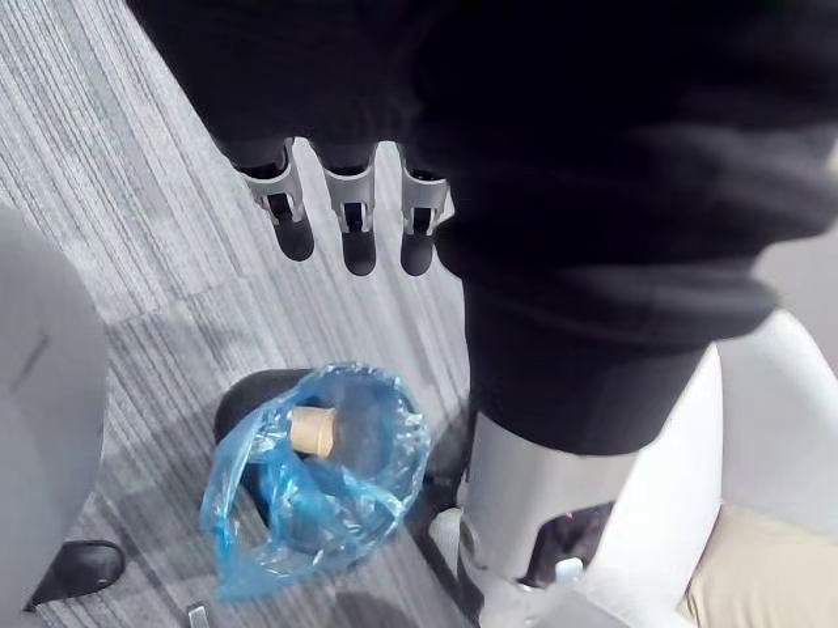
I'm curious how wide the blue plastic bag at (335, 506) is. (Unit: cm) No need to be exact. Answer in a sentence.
The span of the blue plastic bag at (335, 506) from edge to edge is 24 centimeters.
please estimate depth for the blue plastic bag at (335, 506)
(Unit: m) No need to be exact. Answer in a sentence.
Relative to the camera, the blue plastic bag at (335, 506) sits at a depth of 0.49 meters.
